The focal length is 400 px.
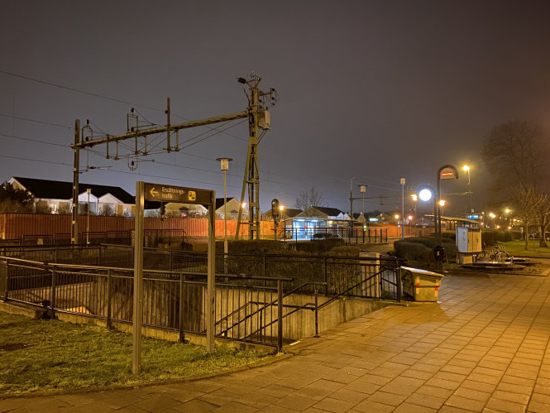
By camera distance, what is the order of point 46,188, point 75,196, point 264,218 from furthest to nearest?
point 264,218, point 46,188, point 75,196

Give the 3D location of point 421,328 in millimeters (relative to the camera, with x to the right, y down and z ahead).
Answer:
(2756, 2305, 7498)

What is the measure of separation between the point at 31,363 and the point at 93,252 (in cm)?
1404

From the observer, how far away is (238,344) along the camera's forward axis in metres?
6.72

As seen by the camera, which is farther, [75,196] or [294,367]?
[75,196]

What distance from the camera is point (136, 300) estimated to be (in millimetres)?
5306

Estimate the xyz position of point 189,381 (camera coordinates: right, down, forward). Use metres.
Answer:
(-1.03, 2.12, 4.83)

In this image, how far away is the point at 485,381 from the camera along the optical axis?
4750 millimetres

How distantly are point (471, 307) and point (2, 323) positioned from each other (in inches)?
418

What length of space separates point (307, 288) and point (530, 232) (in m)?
63.7

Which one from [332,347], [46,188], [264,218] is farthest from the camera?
[264,218]

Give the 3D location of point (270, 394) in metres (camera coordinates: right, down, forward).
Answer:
(-0.05, 2.08, 4.42)

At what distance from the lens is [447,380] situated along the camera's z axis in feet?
15.9

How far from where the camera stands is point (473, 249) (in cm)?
2106

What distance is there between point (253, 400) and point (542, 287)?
12671 mm

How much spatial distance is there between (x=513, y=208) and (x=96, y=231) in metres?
39.1

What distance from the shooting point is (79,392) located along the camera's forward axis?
14.7ft

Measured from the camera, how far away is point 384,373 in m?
5.07

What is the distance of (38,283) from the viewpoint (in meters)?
11.0

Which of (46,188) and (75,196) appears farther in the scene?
(46,188)

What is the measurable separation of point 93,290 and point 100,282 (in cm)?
64

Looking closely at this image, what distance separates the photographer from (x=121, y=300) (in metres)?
9.87
